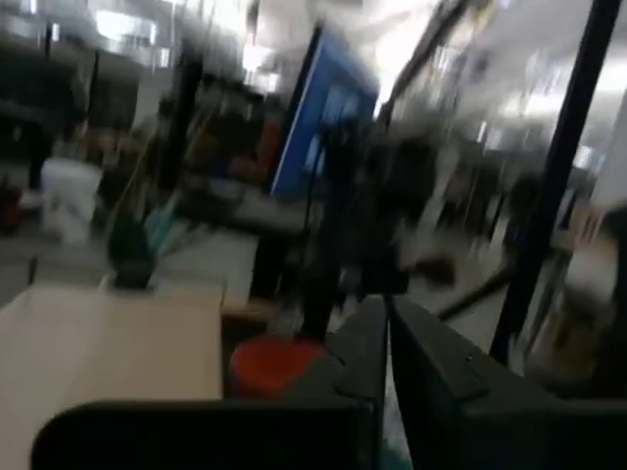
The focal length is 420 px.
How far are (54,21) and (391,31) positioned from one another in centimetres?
331.4

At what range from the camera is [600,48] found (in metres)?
0.683

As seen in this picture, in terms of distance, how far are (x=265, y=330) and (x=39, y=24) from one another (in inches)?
191.76

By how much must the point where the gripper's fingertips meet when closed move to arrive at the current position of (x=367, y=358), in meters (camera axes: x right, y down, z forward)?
(-0.011, 0.000, -0.038)

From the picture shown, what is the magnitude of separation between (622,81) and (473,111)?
3.862 feet

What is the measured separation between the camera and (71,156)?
14.901 feet

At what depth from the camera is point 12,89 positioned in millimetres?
4373

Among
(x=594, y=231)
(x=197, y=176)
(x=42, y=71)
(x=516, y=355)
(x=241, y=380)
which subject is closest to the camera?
(x=241, y=380)

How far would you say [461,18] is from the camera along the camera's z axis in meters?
3.366

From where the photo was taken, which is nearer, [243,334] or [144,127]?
[243,334]

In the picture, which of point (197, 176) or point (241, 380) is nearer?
point (241, 380)

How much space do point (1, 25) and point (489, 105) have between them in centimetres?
458.8

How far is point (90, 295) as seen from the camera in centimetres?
47.9

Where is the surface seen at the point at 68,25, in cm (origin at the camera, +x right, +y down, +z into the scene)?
(-238.3, -204.9, 434.6)

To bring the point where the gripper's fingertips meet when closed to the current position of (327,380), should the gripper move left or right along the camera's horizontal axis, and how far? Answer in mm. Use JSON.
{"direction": "left", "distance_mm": 18}

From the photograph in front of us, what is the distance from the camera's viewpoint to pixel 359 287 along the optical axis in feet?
1.659

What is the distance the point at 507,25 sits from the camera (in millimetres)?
3287

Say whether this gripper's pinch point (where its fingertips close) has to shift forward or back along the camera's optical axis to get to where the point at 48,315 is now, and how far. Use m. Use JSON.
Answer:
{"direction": "forward", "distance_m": 0.310}

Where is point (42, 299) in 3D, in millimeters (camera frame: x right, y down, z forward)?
(-274, 66, 450)

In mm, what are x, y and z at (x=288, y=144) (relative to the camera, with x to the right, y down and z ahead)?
(-62, -229, 1083)

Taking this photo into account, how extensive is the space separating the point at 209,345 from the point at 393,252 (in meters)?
0.220

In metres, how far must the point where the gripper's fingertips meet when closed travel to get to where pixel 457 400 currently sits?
0.051

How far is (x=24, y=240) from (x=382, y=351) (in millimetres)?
4286

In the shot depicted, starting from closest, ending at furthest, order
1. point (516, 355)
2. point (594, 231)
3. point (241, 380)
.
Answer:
point (241, 380) → point (516, 355) → point (594, 231)

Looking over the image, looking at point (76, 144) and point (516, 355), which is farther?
point (76, 144)

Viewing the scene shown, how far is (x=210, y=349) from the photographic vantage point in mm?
411

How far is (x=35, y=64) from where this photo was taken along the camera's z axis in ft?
14.367
